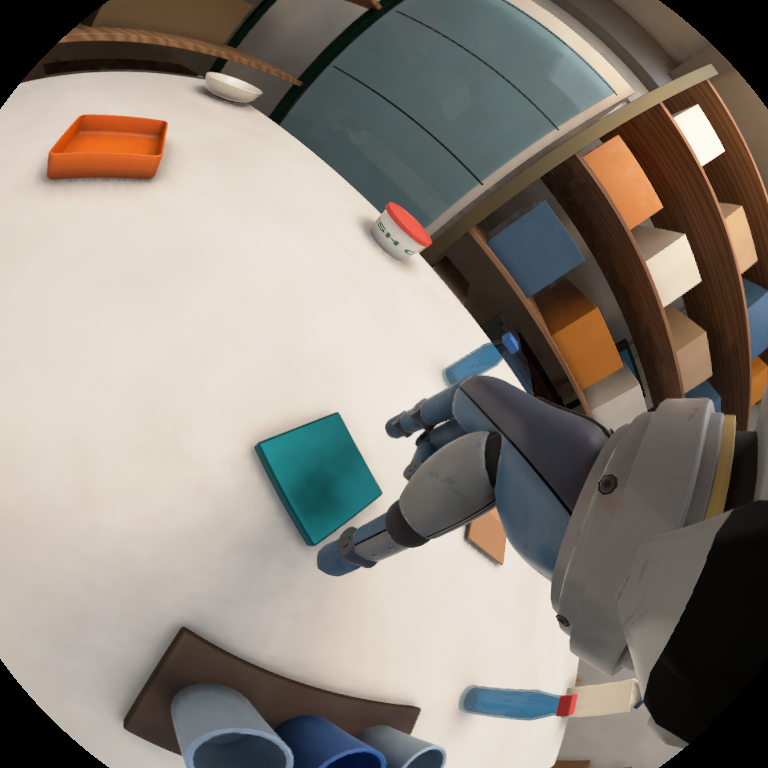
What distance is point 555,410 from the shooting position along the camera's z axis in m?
0.071

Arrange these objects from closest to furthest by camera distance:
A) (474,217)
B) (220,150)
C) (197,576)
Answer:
(197,576)
(220,150)
(474,217)

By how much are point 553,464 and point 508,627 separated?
0.332m

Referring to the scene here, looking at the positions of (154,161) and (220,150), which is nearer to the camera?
(154,161)

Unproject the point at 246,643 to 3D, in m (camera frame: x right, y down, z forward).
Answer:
(-0.072, 0.136, 0.092)

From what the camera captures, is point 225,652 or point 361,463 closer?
point 225,652

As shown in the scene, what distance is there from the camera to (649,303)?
78.0 cm

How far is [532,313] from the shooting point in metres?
0.933

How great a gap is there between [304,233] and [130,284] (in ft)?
0.726

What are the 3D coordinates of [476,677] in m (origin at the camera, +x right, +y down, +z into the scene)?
(0.090, 0.287, 0.160)

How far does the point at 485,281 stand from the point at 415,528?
6.446 feet

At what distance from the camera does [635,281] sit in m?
0.814

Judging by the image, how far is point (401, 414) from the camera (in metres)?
0.172

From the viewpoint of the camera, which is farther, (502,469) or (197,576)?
(197,576)

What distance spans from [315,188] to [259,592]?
527 millimetres

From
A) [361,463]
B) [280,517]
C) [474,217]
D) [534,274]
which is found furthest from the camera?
[534,274]

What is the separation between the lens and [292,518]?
14.9 centimetres

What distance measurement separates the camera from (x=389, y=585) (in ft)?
0.558

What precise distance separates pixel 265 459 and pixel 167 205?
25.1 centimetres

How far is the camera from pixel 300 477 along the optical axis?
16.0cm

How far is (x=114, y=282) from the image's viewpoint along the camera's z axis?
0.402 feet

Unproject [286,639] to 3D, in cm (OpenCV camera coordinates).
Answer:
(-5.4, 14.3, 10.7)

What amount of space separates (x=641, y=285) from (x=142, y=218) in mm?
1421
